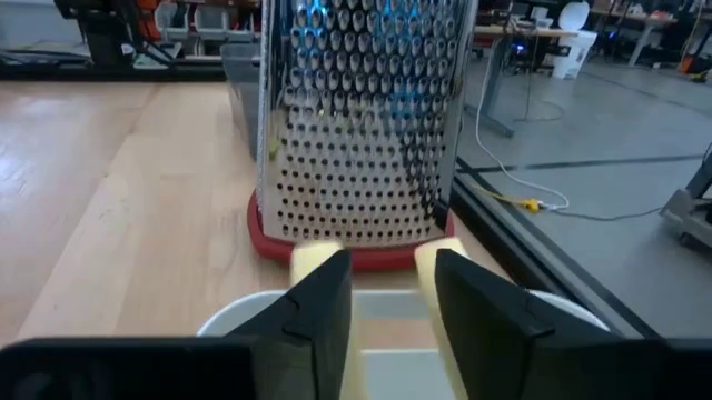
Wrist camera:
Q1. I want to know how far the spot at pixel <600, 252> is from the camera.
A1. 163.6 centimeters.

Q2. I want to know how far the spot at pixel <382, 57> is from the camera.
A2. 19.0 centimeters.

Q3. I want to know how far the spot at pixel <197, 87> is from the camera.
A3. 56.3 centimeters.

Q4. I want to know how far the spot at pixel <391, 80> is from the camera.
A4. 19.6 centimeters.

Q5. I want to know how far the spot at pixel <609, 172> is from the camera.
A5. 236.6 centimeters.

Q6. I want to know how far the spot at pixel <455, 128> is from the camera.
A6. 21.7 centimeters.

